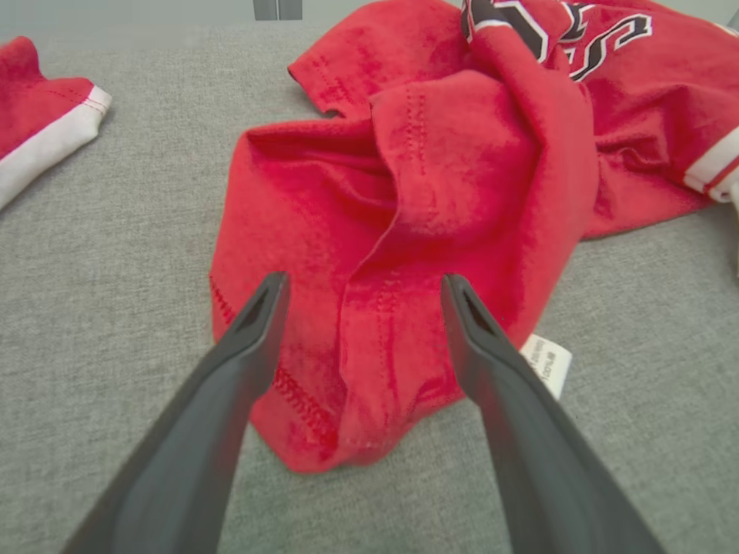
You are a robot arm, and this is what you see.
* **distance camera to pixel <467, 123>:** 12.1 centimeters
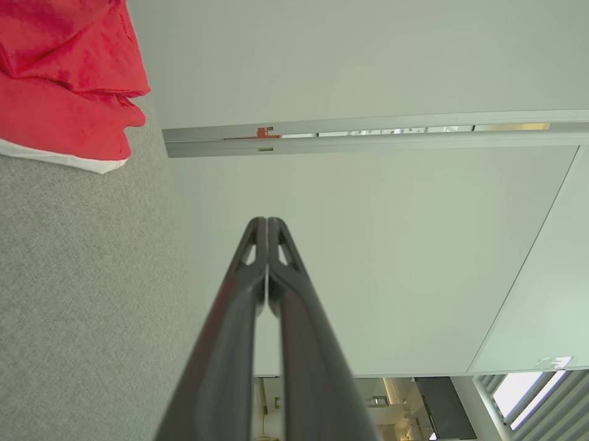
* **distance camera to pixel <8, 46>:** 12.0 centimeters
